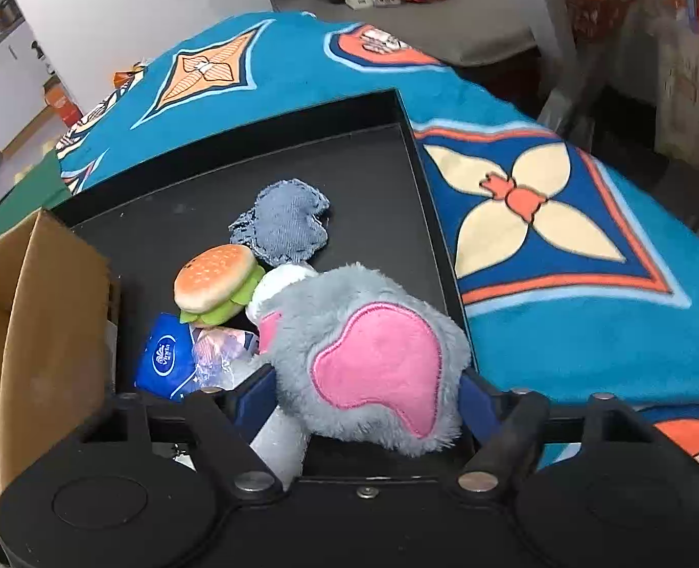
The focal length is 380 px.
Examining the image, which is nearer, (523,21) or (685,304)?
(685,304)

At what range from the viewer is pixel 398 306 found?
4.76 inches

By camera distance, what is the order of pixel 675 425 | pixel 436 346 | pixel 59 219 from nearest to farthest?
1. pixel 436 346
2. pixel 675 425
3. pixel 59 219

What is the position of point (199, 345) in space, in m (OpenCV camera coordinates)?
(-0.084, 0.034, 0.199)

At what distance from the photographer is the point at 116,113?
438mm

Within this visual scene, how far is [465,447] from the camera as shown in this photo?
0.544 ft

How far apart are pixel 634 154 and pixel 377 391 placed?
0.587 meters

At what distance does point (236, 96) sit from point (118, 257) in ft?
0.696

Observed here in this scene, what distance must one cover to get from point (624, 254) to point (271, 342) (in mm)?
209

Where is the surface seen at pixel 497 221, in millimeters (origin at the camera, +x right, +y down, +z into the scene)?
(91, -38, 220)

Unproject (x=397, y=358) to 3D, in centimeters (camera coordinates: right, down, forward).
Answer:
(1.5, 2.3, 11.7)

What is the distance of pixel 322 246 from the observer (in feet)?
0.772

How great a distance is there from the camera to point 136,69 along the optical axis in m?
1.050

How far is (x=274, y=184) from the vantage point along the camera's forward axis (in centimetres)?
25.0

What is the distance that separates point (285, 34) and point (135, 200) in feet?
0.941

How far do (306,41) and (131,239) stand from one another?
29.9 centimetres

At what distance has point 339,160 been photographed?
0.266 metres

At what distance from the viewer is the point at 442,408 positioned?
0.385 ft

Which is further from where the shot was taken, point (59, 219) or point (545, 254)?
point (59, 219)

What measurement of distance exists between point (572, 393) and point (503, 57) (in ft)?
1.269

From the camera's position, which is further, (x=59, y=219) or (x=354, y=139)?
(x=59, y=219)

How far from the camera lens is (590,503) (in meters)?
0.044

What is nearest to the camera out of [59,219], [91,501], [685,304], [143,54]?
[91,501]
